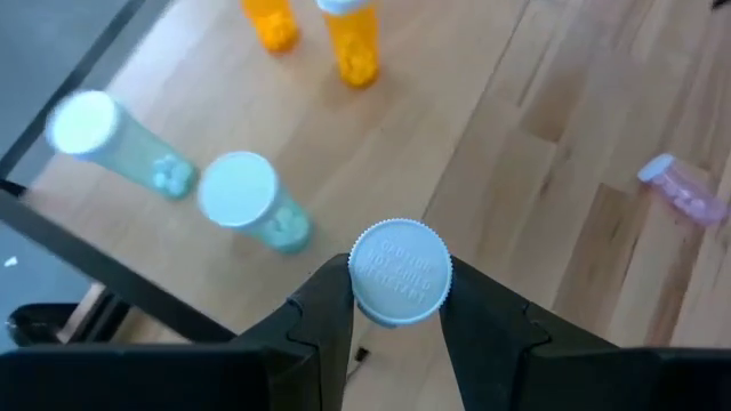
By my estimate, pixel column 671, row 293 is 29.2 centimeters from the camera.
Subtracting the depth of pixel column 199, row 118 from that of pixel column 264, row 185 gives -7.8 centimeters.
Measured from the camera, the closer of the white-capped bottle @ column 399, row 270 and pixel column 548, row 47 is the white-capped bottle @ column 399, row 270.
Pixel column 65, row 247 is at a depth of 15.1 centimeters.
